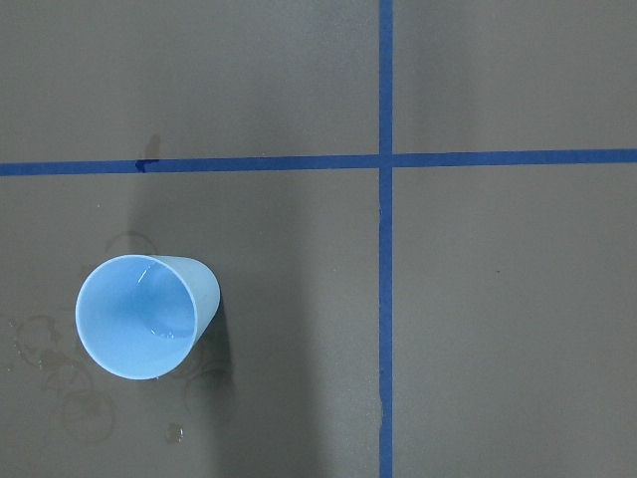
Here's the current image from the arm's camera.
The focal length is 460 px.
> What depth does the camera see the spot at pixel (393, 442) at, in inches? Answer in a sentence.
It's 14.0 inches away.
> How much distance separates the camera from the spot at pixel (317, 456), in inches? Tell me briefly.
About 14.2 inches.
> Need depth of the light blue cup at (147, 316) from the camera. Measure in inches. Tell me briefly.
Maybe 13.8 inches.
